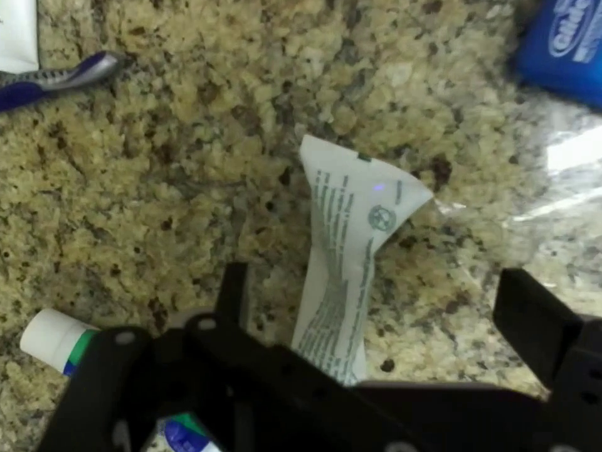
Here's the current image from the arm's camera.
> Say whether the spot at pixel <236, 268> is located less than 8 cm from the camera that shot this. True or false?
false
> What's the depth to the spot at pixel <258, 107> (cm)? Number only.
20
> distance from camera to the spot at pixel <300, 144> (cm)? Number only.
20
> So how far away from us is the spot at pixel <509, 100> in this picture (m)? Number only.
0.19
